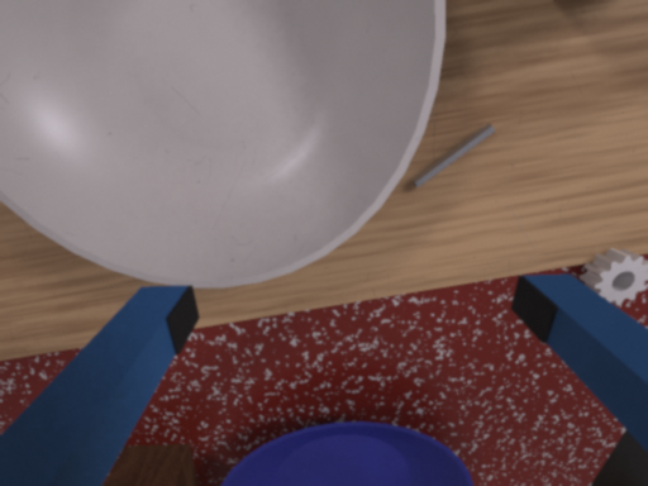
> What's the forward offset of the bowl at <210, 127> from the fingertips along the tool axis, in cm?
around 7 centimetres
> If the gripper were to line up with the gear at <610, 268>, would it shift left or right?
right
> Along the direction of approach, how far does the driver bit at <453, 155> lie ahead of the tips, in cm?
around 7 centimetres
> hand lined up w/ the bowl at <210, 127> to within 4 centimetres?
no
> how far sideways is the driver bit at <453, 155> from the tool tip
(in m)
right 0.05 metres
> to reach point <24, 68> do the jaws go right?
no
